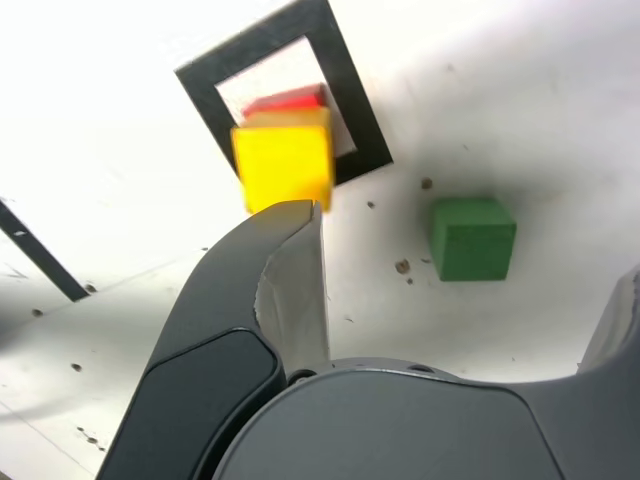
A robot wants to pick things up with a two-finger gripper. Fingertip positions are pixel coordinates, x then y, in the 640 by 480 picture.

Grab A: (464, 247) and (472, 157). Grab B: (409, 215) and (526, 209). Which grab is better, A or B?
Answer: B

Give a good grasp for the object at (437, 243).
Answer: [[431, 273], [486, 175]]

